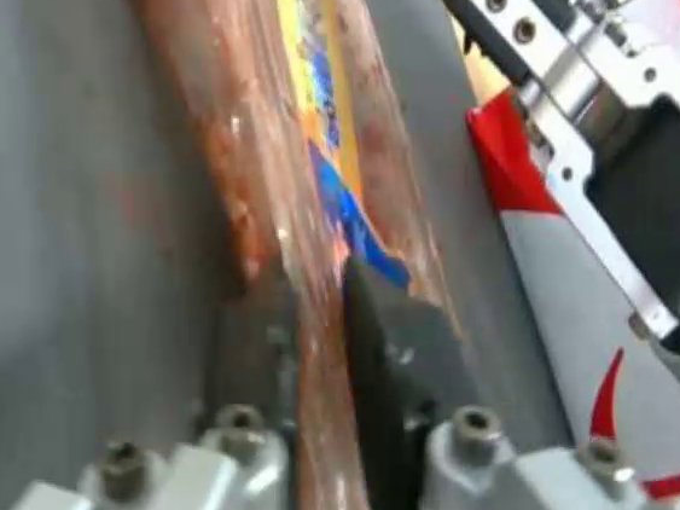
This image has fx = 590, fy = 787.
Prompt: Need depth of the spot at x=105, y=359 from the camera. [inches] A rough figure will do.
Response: 5 inches.

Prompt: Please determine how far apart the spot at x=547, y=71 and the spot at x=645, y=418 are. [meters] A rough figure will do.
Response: 0.21 meters.

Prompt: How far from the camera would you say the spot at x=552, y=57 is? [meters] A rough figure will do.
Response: 0.17 meters.

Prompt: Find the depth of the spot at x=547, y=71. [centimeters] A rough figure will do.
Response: 17 centimeters.

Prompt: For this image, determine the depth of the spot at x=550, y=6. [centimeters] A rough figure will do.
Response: 17 centimeters.

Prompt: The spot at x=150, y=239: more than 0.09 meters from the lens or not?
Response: Yes.

